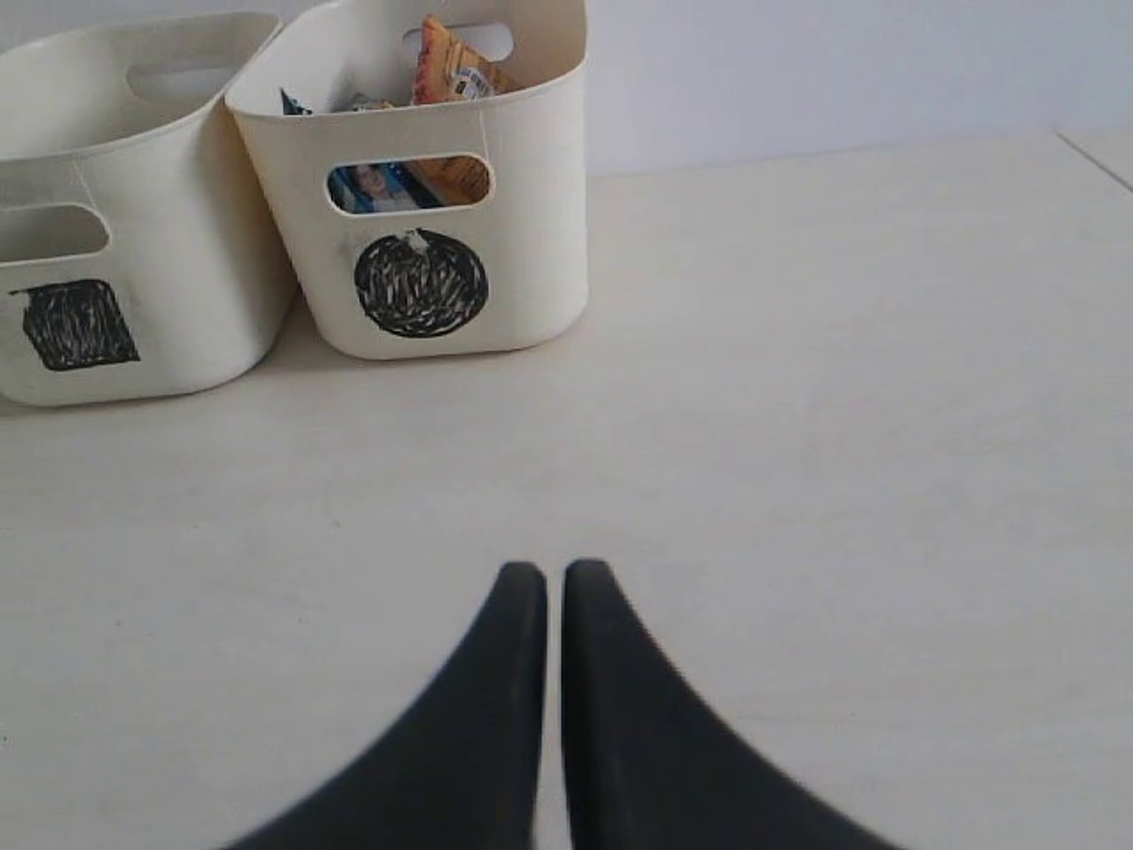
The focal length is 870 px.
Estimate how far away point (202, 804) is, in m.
0.289
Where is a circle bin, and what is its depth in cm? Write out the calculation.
Pixel: (514, 248)
Edge pixels: (261, 180), (585, 178)
Apparent size = √((585 - 261)² + (180 - 178)²) = 324 px
Actual size ≈ 15.9 cm
Depth = focal length · actual size / apparent size = 870 · 15.9 / 324 = 42.7 cm
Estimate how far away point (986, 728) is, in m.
0.282
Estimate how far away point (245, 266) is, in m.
0.467
